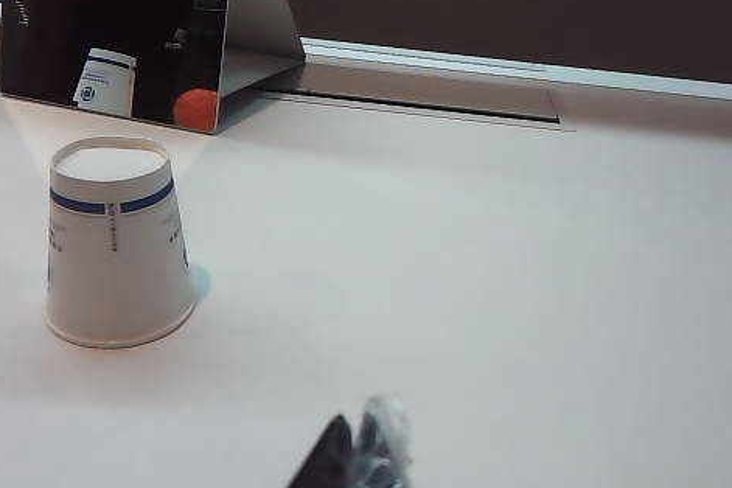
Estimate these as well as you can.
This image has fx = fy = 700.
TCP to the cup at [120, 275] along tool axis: 19 centimeters.
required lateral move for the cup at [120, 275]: Left.
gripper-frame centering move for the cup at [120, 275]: 14 centimeters left, 15 centimeters down.
